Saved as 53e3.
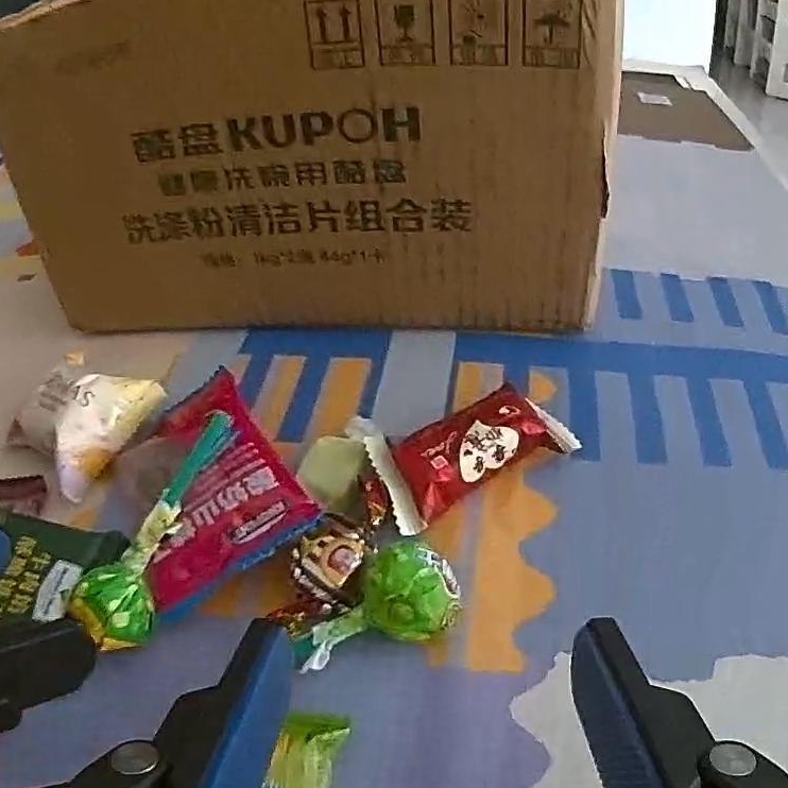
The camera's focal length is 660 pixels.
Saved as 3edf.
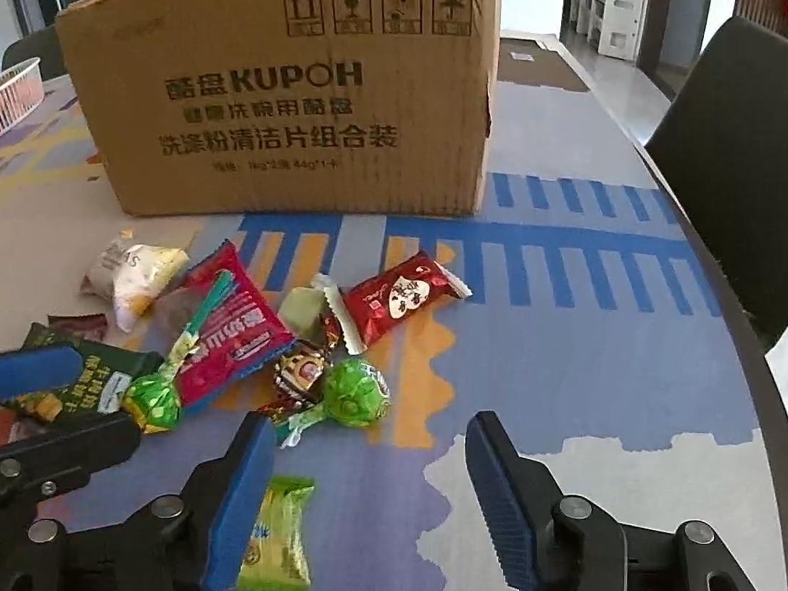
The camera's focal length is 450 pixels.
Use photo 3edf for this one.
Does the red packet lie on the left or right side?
left
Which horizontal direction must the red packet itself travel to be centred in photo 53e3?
right
